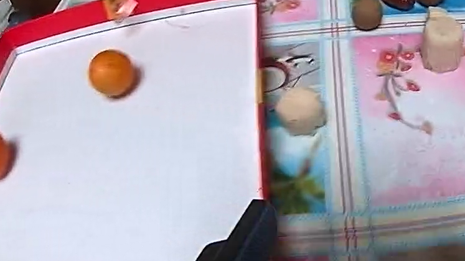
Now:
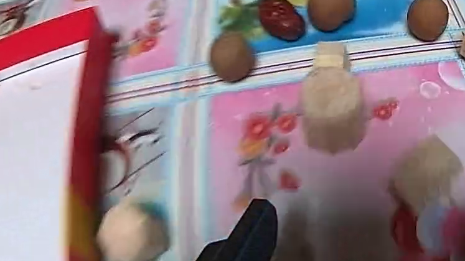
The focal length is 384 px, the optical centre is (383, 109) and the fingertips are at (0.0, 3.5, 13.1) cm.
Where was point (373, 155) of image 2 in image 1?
out of view
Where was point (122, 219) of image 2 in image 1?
[303, 97]
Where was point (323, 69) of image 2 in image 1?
[438, 18]
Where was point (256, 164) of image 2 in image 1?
[389, 76]
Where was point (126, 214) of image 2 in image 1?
[305, 94]
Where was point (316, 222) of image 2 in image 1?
[432, 109]
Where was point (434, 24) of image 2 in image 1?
out of view
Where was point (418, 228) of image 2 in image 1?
out of view
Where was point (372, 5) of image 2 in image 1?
out of view
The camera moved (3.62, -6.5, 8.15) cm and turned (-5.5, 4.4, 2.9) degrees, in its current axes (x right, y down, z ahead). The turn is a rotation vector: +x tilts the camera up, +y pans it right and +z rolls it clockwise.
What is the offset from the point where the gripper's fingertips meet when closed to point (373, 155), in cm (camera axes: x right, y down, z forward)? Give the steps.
Same point in image 1: out of view, so can't triangulate
Estimated depth ≈ 15.5 cm
Right of the camera = (x - centre x) × depth / focal length = (373 - 383) × 15.5 / 384 = -0.4 cm
Down from the camera = (y - centre y) × depth / focal length = (155 - 109) × 15.5 / 384 = 1.9 cm
Offset = (right, down, depth) - fingertips = (-0.4, 1.9, 15.5) - (0.0, 3.5, 13.1) = (-0.4, -1.6, 2.4) cm
Between the fingers? no
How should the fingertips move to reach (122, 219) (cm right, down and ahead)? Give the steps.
Same point in image 1: (303, 97)
Lens distortion: too large to triangulate
Estimated depth ≈ 11.4 cm
Right of the camera ≈ -9.7 cm
Down from the camera ≈ 4.1 cm
Offset = (right, down, depth) - fingertips = (-9.7, 4.1, 11.4) - (0.0, 3.5, 13.1) = (-9.7, 0.6, -1.7) cm
Between the fingers? no
